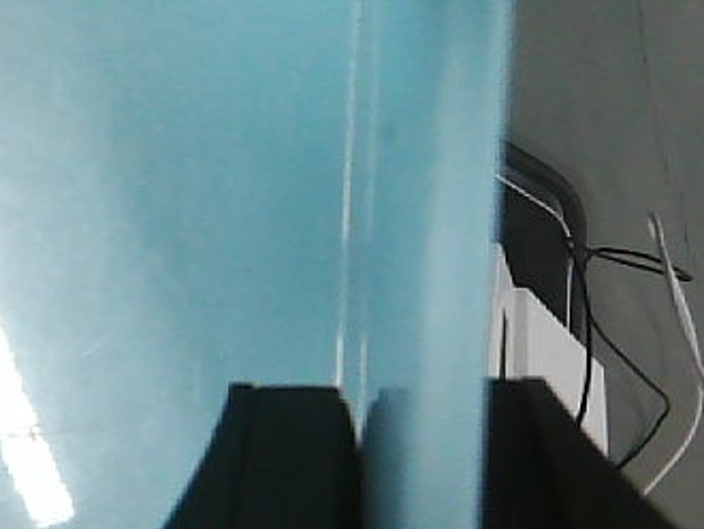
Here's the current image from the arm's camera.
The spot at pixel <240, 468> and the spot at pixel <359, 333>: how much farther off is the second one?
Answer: About 7.5 cm
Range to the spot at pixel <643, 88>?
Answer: About 98.4 cm
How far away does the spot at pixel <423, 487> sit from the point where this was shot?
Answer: About 9.2 cm
